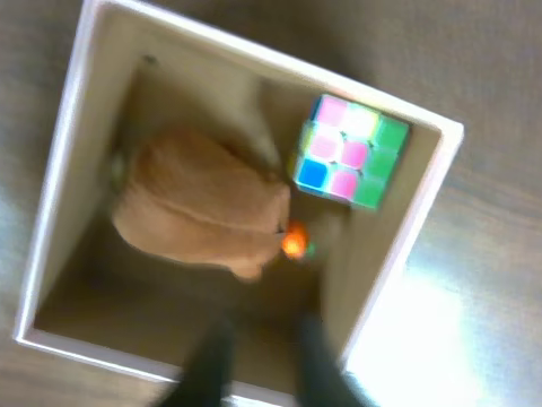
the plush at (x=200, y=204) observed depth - 20.8 cm.
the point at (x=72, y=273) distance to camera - 26.0 cm.
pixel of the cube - (x=349, y=152)
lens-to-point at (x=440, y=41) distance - 27.4 cm.
